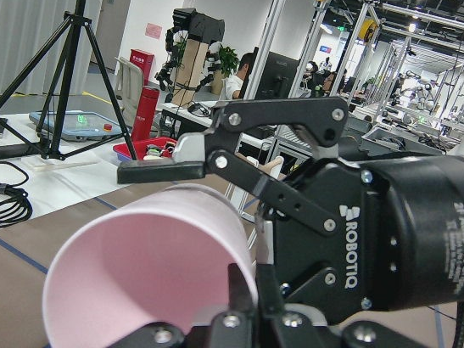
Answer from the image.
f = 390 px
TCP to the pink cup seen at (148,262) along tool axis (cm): 3.9
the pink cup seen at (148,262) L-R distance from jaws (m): left: 0.052
